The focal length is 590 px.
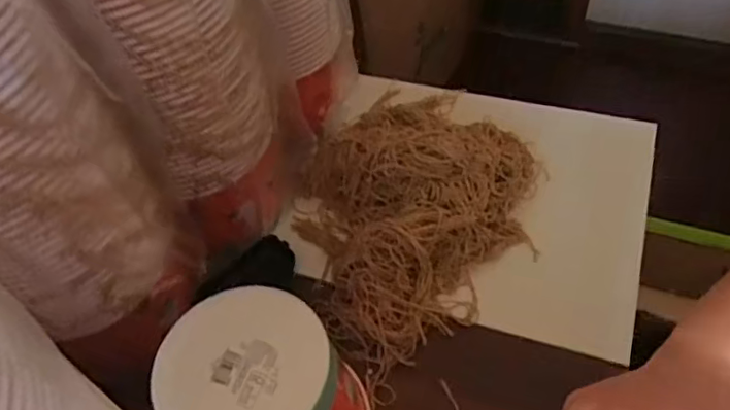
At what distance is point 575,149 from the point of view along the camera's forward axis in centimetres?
75.5

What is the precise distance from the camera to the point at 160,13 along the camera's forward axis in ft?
1.400

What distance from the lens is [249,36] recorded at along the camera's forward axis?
51.5 cm

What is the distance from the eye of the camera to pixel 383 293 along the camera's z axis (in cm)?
60.2

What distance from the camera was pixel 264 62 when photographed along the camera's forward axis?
22.00 inches

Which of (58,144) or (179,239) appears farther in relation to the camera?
(179,239)

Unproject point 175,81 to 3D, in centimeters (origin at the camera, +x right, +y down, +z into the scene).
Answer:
(-15.0, -9.8, 47.1)

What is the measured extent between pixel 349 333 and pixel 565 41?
1.842 metres

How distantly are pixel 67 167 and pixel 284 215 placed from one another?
0.344 meters

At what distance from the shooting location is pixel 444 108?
81.2 cm

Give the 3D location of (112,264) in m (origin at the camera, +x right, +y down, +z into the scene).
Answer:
(-0.192, 0.045, 0.452)

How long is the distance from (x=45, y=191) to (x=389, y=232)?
1.057 ft

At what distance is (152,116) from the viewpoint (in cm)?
48.0

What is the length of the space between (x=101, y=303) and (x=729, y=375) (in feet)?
1.410

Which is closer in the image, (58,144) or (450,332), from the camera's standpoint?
(58,144)

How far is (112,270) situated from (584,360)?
43.1 centimetres

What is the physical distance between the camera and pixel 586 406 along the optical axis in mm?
287

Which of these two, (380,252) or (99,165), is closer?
(99,165)

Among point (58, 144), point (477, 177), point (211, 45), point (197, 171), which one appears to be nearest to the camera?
point (58, 144)

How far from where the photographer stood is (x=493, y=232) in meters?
0.654

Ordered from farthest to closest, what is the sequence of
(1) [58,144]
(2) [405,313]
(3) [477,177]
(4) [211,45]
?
(3) [477,177]
(2) [405,313]
(4) [211,45]
(1) [58,144]

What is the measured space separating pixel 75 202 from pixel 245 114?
18.7cm

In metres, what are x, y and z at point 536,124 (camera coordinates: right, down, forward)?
(0.223, -0.105, 0.771)
